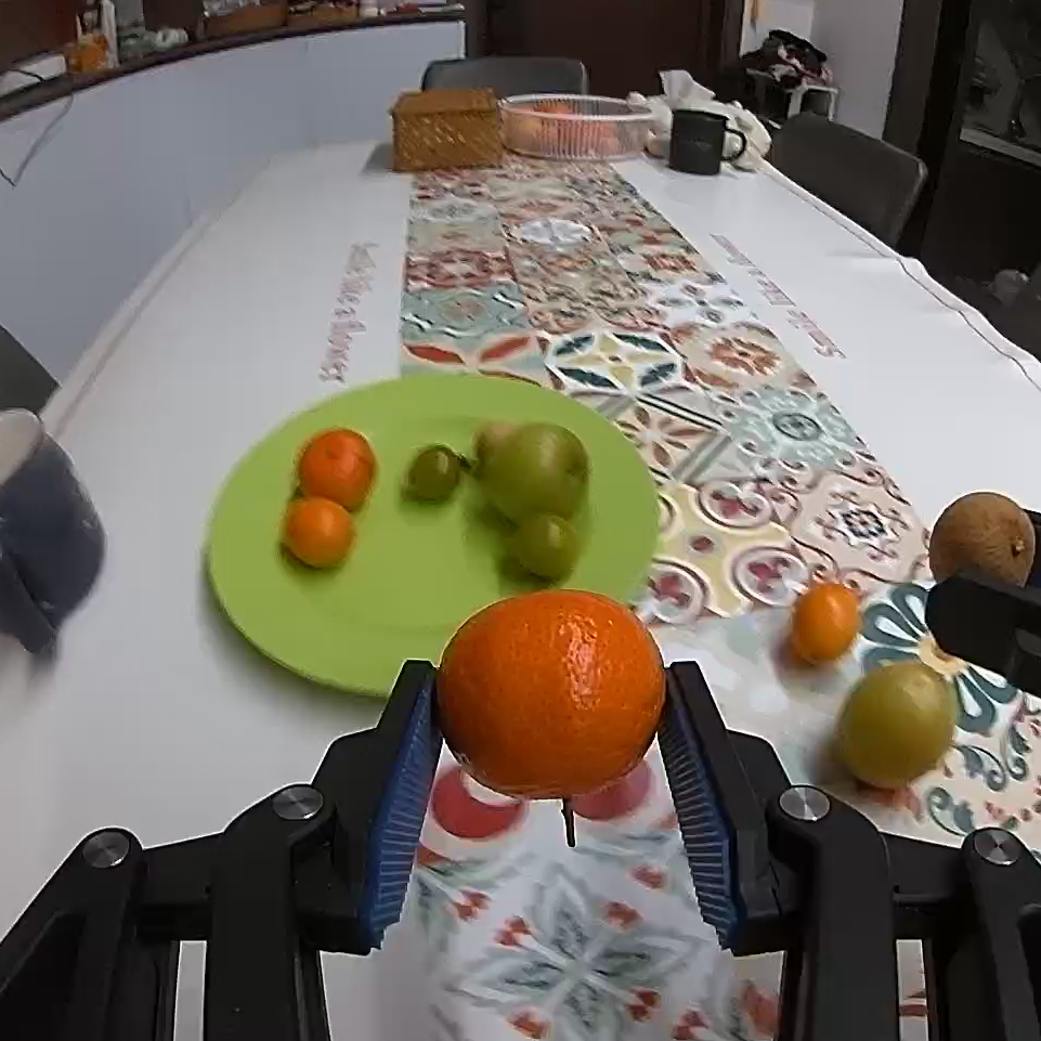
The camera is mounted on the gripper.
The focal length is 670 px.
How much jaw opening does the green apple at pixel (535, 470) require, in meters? About 0.048 meters.
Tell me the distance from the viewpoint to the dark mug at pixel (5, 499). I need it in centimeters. About 22.2 centimeters.
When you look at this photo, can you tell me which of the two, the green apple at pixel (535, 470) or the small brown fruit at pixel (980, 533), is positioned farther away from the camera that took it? The green apple.
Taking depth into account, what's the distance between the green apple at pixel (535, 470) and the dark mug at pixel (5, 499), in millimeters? About 245 millimeters.
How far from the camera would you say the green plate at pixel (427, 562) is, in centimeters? About 30.5 centimeters.
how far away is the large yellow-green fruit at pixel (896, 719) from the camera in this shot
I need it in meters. About 0.207 meters.
